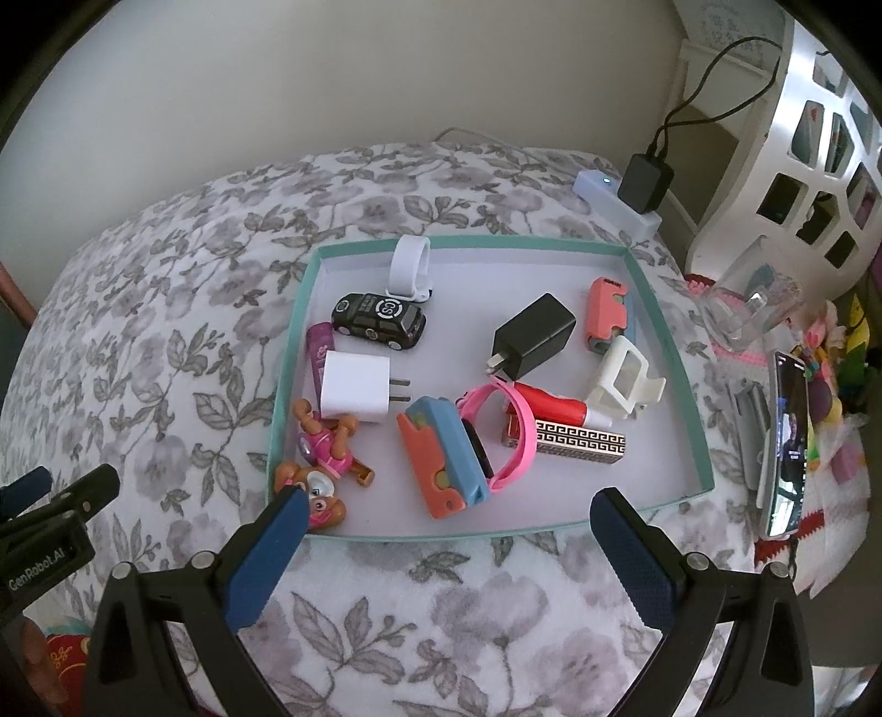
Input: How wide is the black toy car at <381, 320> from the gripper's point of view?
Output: The span of the black toy car at <381, 320> from edge to edge is 3.4 centimetres.
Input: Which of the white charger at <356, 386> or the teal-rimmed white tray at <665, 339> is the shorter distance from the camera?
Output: Comparing how far the white charger at <356, 386> and the teal-rimmed white tray at <665, 339> are from the camera, the nearer is the white charger.
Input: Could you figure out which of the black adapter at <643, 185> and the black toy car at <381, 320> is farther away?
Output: Of the pair the black adapter at <643, 185> and the black toy car at <381, 320>, the one farther out is the black adapter.
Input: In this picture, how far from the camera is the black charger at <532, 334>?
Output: The scene depth at the black charger at <532, 334> is 20.9 centimetres.
